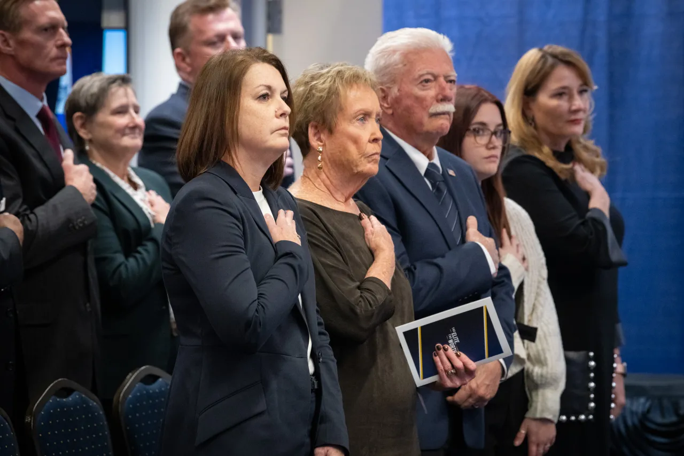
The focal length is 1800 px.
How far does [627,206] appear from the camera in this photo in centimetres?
1037

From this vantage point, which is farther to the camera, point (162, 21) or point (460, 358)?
point (162, 21)

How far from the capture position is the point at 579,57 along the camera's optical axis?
809 centimetres

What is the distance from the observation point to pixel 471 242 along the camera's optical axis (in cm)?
555

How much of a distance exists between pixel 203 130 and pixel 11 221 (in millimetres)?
1849

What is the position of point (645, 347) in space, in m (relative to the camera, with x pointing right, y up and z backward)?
(1.74, -0.69, -10.34)

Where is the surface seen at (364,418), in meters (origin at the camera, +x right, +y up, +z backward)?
(0.06, -0.50, -4.69)

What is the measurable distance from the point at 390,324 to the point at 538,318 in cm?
193

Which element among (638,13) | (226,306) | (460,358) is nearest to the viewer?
(226,306)

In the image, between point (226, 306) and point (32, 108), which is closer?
point (226, 306)

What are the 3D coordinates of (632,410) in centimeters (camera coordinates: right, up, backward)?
(156, -98, -965)

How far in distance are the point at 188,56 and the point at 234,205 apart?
4.68 m

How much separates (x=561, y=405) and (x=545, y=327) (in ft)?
1.52

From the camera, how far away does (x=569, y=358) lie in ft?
23.6

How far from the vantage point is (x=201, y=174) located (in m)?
4.09

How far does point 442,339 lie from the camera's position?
4.85m

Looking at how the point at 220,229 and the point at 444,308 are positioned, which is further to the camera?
the point at 444,308

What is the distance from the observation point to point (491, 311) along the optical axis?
4.93 meters

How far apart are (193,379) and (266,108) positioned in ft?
2.22

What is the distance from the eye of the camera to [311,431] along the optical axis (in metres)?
4.19

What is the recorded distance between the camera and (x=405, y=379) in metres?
4.85

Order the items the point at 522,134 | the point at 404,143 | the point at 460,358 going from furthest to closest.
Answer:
the point at 522,134 > the point at 404,143 > the point at 460,358

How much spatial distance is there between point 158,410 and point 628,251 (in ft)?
17.0
